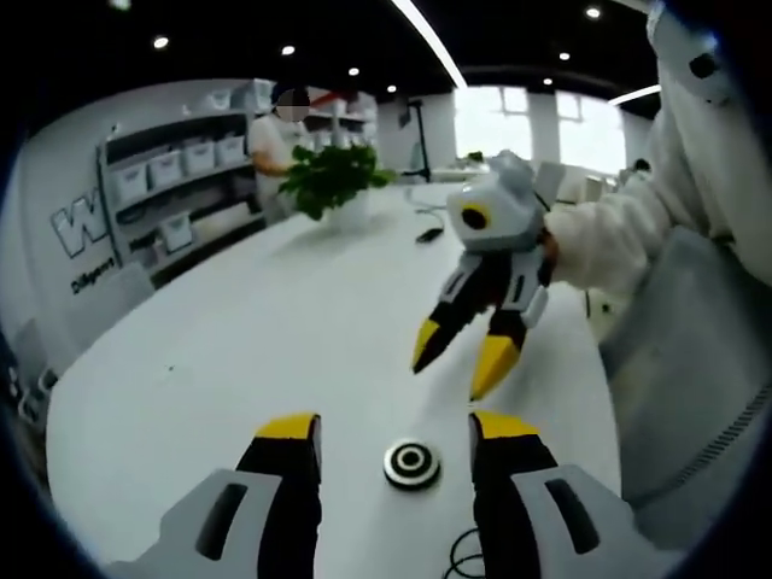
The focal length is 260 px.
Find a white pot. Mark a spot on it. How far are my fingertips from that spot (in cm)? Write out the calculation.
Where the fingertips would meet: at (398, 416), depth ≈ 11.6 cm
White pot: at (350, 217), depth ≈ 76.7 cm
Ahead = object depth - fingertip depth = 76.7 - 11.6 = 65.1 cm
Right of the fingertips ≈ -13.0 cm
Down from the fingertips ≈ -30.2 cm
Total distance = √(ahead² + right² + down²) = √(65.1² + (-13.0)² + (-30.2)²) = 72.9 cm
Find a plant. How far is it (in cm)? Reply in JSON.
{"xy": [328, 177], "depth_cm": 65.7}
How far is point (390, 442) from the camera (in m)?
0.197
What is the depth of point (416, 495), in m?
0.151
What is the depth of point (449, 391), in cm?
23.9
